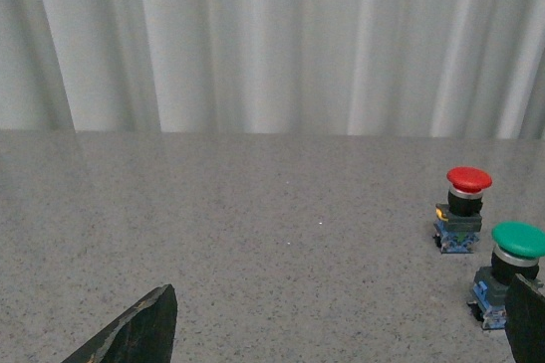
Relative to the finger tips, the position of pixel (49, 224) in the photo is higher.
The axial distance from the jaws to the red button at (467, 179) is 23.6 centimeters.
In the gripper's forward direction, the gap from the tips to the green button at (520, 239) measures 14.4 centimeters.
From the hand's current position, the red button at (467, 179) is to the right.
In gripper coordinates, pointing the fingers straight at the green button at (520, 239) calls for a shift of 14.2 centimeters to the right and 8.1 centimeters down.
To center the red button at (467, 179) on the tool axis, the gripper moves 14.1 centimeters to the right and 8.0 centimeters down.
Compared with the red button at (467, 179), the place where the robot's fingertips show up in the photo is lower.
